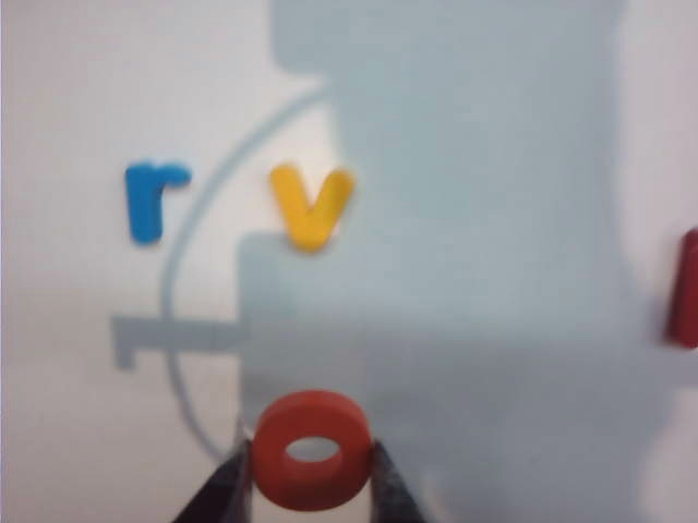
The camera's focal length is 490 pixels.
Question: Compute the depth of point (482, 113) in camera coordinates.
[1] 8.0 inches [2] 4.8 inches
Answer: [2]

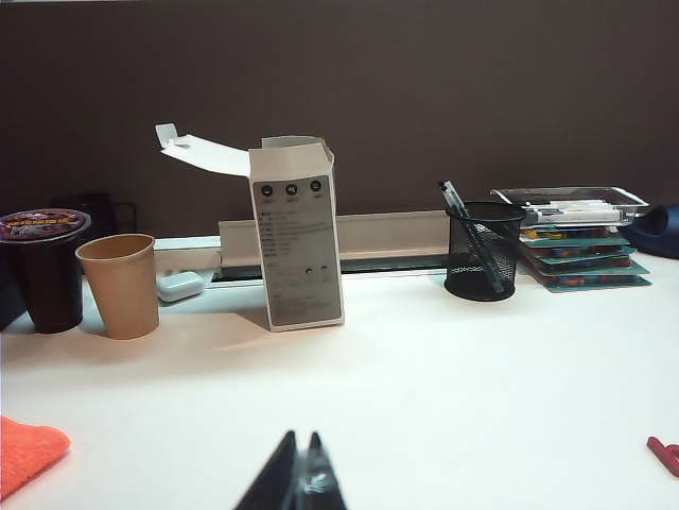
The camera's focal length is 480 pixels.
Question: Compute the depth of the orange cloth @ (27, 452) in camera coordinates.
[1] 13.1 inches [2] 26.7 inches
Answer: [1]

